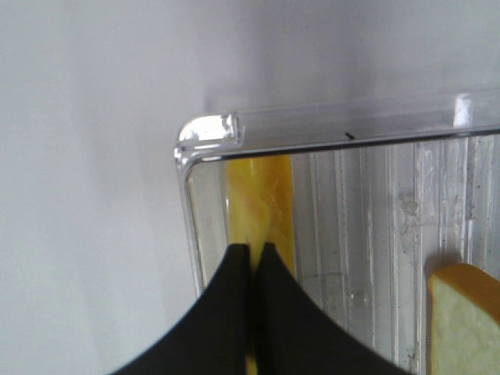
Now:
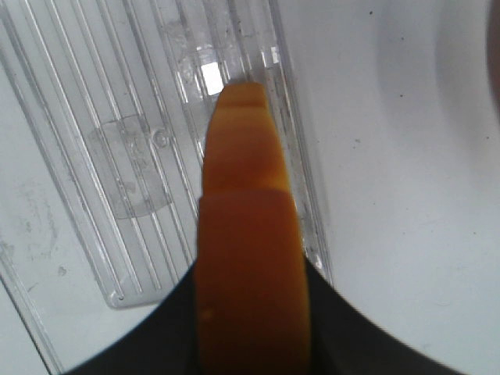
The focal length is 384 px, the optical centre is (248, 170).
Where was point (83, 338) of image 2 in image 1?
out of view
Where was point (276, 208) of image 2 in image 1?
moved
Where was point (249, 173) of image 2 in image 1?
moved
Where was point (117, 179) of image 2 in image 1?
hidden
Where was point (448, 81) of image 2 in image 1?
out of view
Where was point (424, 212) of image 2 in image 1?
out of view
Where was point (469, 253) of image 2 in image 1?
out of view
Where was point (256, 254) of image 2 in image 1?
moved
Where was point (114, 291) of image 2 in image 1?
out of view
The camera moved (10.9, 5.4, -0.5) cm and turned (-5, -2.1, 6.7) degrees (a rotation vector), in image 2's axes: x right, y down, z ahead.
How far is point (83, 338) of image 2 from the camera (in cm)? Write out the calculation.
Same point in image 1: out of view, so can't triangulate
Depth ≈ 23.0 cm
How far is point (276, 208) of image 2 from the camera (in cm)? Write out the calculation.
Same point in image 1: it moved, so can't triangulate
Depth ≈ 7.1 cm
